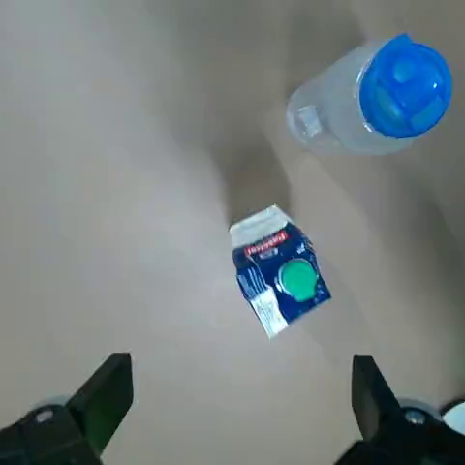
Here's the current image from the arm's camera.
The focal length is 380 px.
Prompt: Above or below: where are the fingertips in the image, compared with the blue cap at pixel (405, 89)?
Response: Below

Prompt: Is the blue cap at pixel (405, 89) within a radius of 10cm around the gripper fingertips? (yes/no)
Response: No

